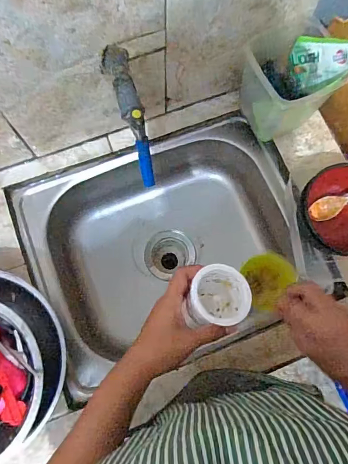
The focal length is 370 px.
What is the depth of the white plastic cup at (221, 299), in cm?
46.9
